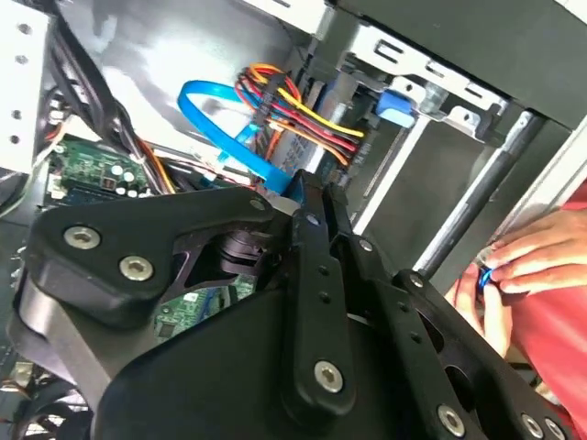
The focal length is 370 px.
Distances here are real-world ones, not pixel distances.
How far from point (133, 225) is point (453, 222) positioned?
168 mm

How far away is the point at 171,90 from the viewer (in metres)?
0.290

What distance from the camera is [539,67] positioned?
0.152 metres

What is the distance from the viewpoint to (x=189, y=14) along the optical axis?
264 millimetres

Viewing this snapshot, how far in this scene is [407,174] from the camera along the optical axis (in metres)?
0.266

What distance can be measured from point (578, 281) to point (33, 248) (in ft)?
1.627

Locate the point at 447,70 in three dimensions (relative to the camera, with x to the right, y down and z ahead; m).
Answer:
(0.064, -0.061, 0.148)

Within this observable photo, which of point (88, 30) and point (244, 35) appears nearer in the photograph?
point (88, 30)

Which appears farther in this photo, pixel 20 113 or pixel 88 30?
pixel 88 30

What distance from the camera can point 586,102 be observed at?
0.164 meters

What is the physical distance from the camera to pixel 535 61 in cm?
15.0

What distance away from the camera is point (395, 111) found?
0.161m

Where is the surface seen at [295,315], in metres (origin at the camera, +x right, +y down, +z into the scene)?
(0.001, 0.019, 0.073)

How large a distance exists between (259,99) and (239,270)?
0.296ft

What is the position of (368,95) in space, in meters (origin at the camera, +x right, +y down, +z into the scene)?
(0.036, -0.058, 0.172)

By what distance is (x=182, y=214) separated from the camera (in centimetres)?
8.9

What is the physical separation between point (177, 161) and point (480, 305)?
0.390m

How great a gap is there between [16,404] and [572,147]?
0.612 metres

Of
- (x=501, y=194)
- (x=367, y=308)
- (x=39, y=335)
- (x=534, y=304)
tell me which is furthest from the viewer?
(x=534, y=304)

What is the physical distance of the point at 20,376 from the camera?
1.140ft

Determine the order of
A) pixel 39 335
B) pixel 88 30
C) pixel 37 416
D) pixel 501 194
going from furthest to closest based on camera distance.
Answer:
pixel 37 416
pixel 88 30
pixel 501 194
pixel 39 335

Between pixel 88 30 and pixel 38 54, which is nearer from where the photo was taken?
pixel 38 54

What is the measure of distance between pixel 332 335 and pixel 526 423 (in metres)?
0.047
